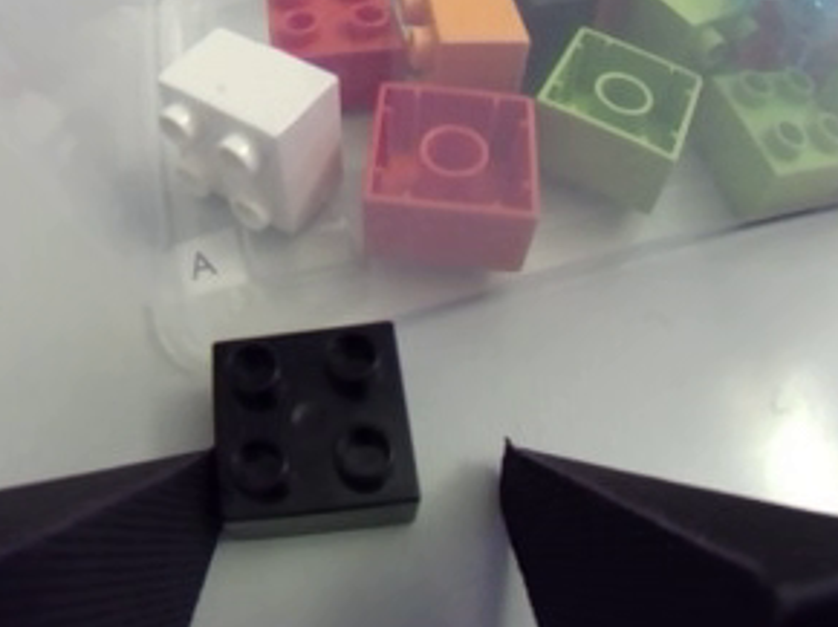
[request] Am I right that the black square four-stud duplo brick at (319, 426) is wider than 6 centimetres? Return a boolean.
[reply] False
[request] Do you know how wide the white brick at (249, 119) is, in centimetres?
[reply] 3.9 centimetres.
